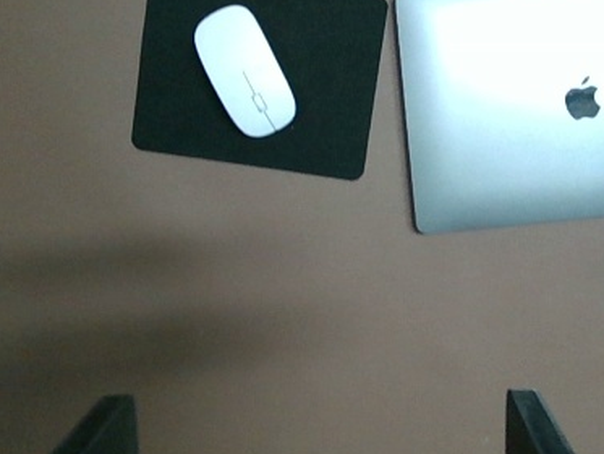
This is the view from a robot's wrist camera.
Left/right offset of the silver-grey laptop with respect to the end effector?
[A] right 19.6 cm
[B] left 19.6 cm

[A] right 19.6 cm

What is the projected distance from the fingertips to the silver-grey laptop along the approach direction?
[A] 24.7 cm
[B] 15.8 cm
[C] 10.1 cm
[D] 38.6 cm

[D] 38.6 cm

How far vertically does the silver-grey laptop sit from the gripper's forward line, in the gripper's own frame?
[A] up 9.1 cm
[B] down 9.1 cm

[A] up 9.1 cm

